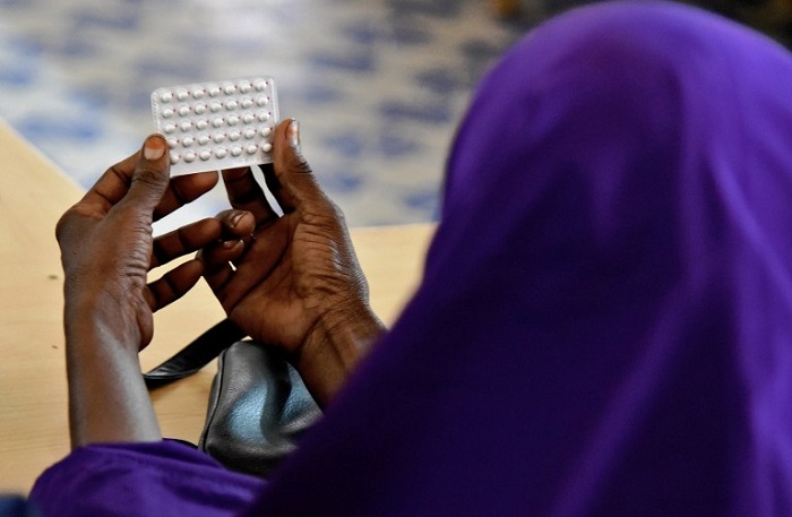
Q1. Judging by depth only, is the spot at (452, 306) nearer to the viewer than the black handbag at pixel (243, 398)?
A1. Yep.

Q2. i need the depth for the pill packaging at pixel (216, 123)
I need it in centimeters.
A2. It's 129.6cm away.

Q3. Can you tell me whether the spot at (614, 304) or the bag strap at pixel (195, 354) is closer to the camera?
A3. The spot at (614, 304) is closest.

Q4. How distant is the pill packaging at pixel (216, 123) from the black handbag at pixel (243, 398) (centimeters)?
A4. Roughly 19.9cm.

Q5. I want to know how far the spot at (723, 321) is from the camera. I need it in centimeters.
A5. Its depth is about 90.0cm.

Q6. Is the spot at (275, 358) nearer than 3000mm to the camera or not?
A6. Yep.

